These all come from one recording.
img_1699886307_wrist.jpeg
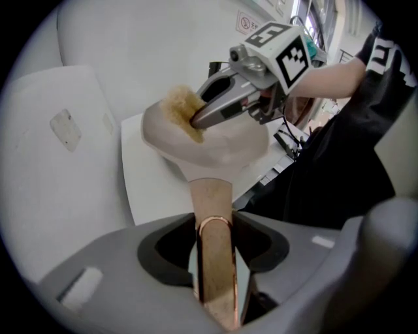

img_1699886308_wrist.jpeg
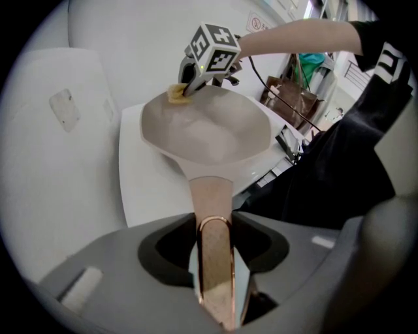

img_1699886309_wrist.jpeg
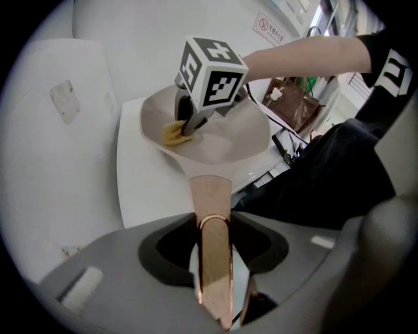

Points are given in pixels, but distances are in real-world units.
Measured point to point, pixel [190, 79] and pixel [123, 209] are 206 mm apart.
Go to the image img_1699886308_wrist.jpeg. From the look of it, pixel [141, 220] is 114 mm from the camera.
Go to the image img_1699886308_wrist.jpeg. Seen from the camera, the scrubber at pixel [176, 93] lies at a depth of 225 mm.
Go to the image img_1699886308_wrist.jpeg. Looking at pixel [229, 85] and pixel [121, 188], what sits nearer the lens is pixel [121, 188].
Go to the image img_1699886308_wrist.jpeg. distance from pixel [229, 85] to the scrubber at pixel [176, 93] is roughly 371 mm
